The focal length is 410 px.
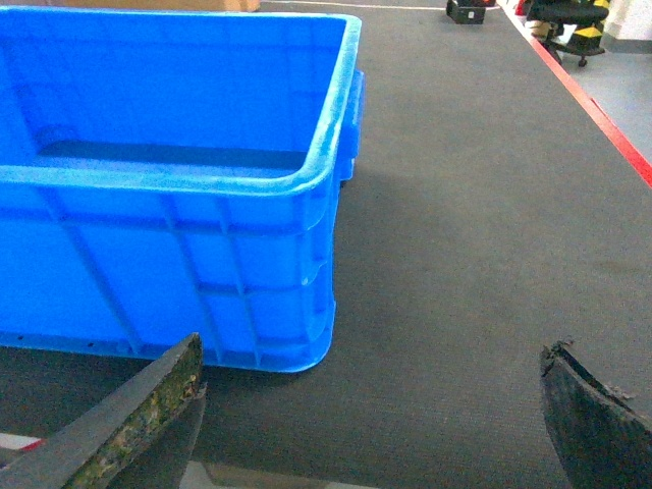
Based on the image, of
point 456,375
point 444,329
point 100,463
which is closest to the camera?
point 100,463

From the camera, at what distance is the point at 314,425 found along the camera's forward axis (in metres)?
0.279

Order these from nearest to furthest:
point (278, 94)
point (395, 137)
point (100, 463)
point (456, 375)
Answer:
point (100, 463)
point (456, 375)
point (278, 94)
point (395, 137)

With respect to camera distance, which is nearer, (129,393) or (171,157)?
(129,393)

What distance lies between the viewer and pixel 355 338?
0.328 m

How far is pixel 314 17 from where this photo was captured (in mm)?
414

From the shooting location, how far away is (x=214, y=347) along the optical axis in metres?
0.288

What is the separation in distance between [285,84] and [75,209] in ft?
1.031

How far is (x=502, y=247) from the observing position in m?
0.412

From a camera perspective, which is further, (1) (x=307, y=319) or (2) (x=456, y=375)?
(2) (x=456, y=375)

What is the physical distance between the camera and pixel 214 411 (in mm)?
283

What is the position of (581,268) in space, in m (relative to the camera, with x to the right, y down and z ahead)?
(0.239, 0.015, 0.390)

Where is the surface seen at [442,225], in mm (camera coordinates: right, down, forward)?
(117, -29, 437)

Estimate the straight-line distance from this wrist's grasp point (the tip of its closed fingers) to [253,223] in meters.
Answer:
0.123

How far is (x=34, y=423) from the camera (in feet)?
0.903

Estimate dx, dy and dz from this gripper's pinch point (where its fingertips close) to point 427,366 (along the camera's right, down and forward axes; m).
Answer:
(0.063, 0.064, 0.209)

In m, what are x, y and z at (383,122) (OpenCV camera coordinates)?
(0.078, -0.204, 0.638)

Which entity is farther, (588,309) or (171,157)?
(171,157)

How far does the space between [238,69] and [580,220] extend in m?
0.416

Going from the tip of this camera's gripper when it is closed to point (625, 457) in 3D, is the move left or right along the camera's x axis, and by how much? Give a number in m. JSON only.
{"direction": "right", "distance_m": 0.044}

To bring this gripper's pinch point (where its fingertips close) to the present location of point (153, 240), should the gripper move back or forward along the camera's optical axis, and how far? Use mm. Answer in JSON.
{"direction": "forward", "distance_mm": 116}

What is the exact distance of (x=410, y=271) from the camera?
385 mm

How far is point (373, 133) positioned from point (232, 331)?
0.421 meters

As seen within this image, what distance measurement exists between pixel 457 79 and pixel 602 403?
2.695 ft

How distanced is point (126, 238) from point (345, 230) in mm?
246

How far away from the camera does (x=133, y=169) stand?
49.1 centimetres

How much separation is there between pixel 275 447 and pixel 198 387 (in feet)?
0.663
